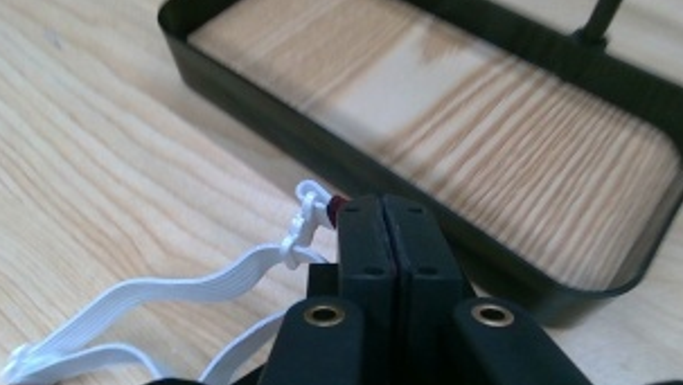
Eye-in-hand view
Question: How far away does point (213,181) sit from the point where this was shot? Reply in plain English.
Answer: The camera sees point (213,181) at a depth of 18.8cm.

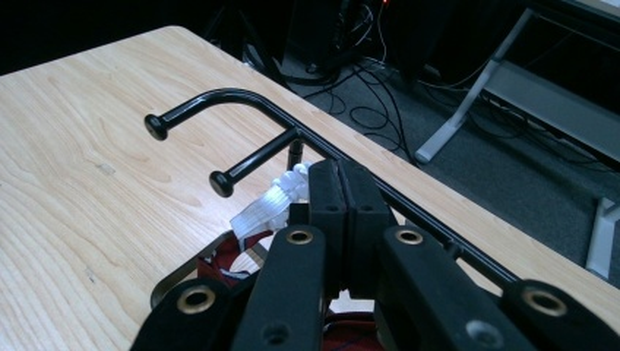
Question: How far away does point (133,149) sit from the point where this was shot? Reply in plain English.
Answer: The camera sees point (133,149) at a depth of 37.4cm.

